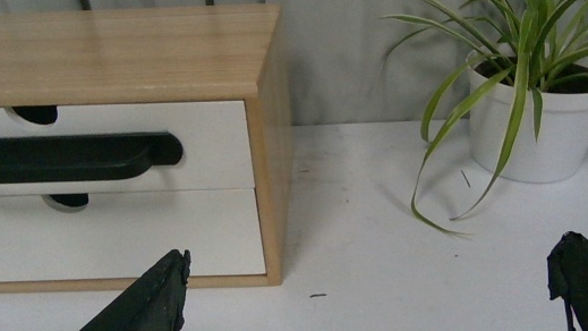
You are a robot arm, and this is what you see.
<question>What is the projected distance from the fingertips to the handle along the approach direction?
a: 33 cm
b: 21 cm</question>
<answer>b</answer>
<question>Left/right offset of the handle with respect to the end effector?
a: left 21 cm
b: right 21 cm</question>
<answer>a</answer>
